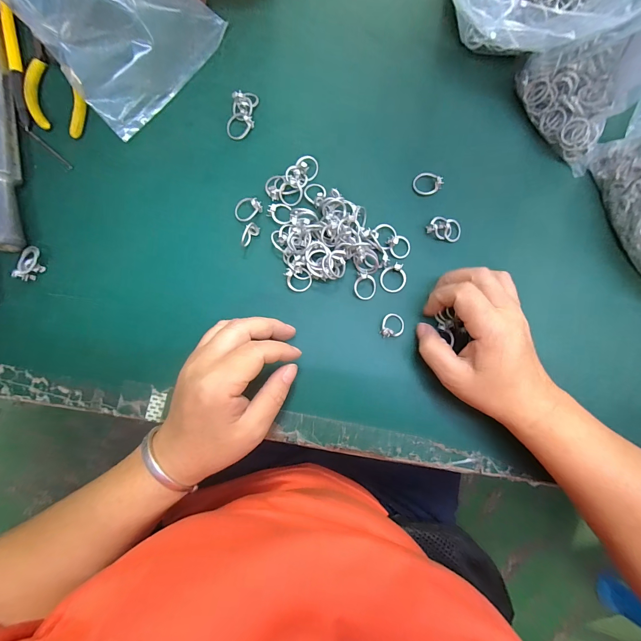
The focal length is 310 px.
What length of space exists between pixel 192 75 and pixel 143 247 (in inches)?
6.72

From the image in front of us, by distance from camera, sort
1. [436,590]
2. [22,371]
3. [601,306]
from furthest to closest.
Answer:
[601,306], [22,371], [436,590]

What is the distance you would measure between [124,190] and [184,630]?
0.31m

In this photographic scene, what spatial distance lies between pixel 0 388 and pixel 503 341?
389mm

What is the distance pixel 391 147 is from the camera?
29.7 cm

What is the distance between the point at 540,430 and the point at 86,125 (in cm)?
44.9

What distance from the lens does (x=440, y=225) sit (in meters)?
0.28

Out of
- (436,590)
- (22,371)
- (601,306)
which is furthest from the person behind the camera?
(601,306)

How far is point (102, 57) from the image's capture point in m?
0.26

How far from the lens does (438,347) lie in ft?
0.81

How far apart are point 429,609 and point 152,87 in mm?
441

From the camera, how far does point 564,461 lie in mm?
221

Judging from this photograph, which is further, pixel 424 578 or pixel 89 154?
pixel 89 154

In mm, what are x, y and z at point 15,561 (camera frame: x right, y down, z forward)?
(-198, 156, 204)

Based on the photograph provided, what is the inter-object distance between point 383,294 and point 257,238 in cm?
12.3

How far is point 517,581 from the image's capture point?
3.306 feet

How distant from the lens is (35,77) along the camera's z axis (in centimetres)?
27.8

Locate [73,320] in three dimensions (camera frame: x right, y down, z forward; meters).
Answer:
(-0.208, 0.000, 0.265)

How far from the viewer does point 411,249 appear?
287mm

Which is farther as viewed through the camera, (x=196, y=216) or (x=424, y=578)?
(x=196, y=216)

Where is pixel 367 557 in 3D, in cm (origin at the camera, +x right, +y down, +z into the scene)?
(3.1, 15.5, 20.5)

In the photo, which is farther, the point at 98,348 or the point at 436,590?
the point at 98,348

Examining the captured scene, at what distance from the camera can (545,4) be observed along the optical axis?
0.877 feet
